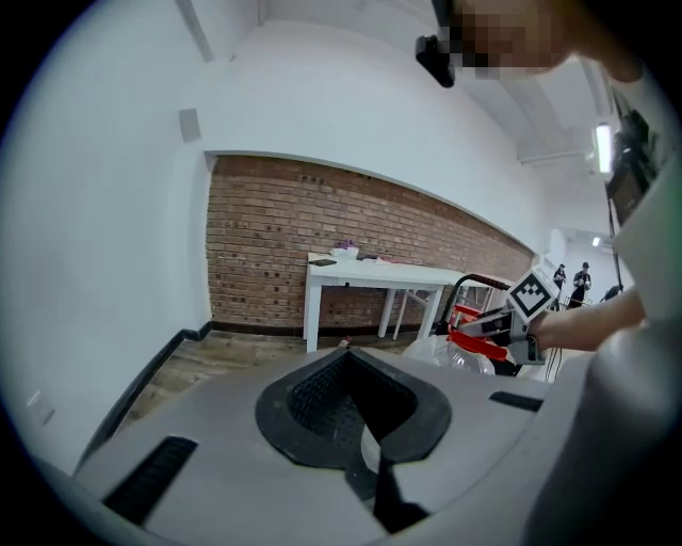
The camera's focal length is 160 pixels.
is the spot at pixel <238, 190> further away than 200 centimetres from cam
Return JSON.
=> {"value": false}
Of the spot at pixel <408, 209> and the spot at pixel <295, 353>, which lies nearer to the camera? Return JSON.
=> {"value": "spot at pixel <295, 353>"}
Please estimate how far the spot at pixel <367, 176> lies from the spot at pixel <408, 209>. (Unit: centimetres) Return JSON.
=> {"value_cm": 46.8}
